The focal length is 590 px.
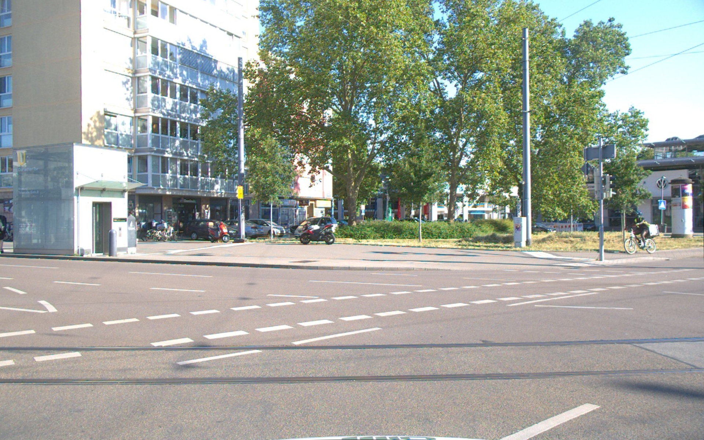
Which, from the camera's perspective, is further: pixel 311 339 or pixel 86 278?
pixel 86 278

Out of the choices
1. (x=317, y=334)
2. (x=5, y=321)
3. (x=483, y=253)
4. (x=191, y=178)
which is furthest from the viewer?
(x=191, y=178)

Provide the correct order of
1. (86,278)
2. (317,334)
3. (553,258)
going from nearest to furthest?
(317,334), (86,278), (553,258)

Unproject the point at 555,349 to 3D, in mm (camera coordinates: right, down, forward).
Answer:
(2301, 1478, 6898)

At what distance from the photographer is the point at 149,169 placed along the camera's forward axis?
42435 mm

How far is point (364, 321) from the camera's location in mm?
8675

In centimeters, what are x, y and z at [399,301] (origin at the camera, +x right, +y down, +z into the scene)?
(74, 142, 1046)

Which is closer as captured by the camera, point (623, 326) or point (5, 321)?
point (623, 326)

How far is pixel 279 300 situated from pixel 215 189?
39765 mm

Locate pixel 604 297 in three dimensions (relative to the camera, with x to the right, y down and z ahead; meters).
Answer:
(4.47, 1.40, 10.72)

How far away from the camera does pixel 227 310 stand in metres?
9.67

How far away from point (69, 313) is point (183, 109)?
3834 cm

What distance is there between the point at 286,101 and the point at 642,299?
32.0m

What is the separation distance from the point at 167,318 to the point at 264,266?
33.5 feet

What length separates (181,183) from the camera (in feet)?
149

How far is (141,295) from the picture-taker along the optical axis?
38.3 feet

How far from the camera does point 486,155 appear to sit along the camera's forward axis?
39.9 metres

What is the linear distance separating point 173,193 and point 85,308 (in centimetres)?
3571

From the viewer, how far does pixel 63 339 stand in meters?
7.73

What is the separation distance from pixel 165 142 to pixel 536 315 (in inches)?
1554

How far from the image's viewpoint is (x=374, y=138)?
4499 centimetres

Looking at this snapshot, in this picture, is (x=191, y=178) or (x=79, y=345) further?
(x=191, y=178)

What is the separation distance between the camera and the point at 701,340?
282 inches
